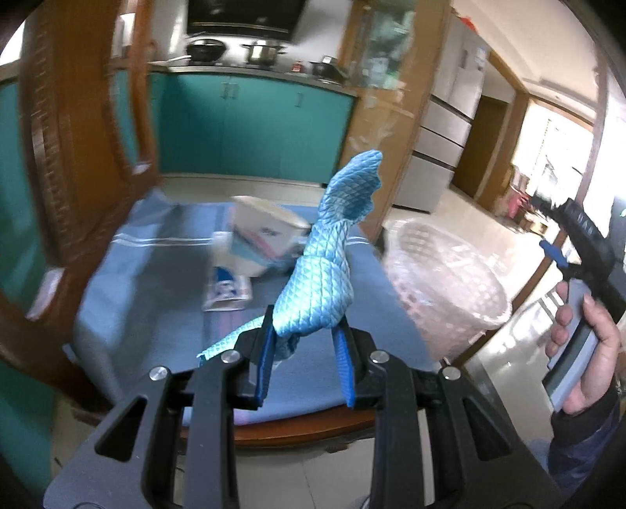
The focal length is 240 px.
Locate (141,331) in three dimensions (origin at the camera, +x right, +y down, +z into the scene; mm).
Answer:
(-183, 88, 217)

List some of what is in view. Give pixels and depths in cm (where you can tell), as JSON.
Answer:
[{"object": "wooden chair", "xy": [74, 165]}, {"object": "twisted blue cloth", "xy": [325, 270], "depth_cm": 10.4}, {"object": "paper cup", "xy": [262, 239], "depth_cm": 27.7}]

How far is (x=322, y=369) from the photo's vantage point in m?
0.229

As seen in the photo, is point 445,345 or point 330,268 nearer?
point 330,268

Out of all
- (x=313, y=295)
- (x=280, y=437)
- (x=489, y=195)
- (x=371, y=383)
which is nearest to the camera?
(x=371, y=383)

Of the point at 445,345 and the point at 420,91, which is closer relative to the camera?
the point at 445,345

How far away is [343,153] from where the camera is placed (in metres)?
1.643

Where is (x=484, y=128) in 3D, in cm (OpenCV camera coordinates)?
(322.5, -220.7, 292.5)

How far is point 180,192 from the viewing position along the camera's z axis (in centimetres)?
134.8

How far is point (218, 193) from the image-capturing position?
143.4 centimetres

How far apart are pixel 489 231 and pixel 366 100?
2203 millimetres

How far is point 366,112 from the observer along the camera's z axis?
4.350 feet

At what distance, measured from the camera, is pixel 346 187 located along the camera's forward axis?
0.115 metres

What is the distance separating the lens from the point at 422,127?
145.8 centimetres

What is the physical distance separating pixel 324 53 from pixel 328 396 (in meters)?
2.252

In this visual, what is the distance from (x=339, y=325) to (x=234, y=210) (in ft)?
0.640

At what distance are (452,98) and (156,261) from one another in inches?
83.12

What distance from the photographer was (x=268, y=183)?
5.541ft
